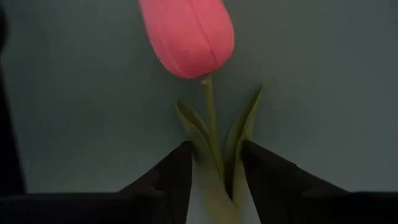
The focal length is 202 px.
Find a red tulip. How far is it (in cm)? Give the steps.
Position in the image: (188, 33)
Opposite edges: (148, 39), (234, 39)
Size in pixels = 234 - 148 = 86 px
Actual size ≈ 3.2 cm
Distance from the camera = focal length × actual size / size in pixels = 202 × 3.2 / 86 = 7.5 cm
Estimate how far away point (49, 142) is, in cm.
11.2
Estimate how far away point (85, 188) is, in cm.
12.0
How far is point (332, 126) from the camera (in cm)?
11.5
